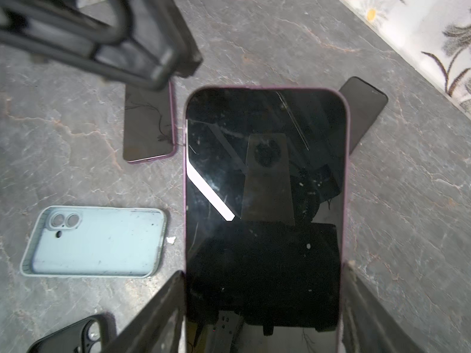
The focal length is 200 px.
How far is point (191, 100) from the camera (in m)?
0.086
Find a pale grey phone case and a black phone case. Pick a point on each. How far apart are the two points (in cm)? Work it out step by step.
Pale grey phone case: pixel (83, 240), depth ≈ 24.6 cm
Black phone case: pixel (69, 340), depth ≈ 20.8 cm
Gap across the image ≈ 8.5 cm
Depth gap = 24.6 − 20.8 = 3.8 cm
Distance = √(gap across the image² + depth gap²) = √(8.5² + 3.8²) = 9.3 cm
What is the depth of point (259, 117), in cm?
8.5
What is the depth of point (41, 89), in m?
0.329
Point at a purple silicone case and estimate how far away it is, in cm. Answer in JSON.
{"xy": [172, 108], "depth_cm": 31.7}
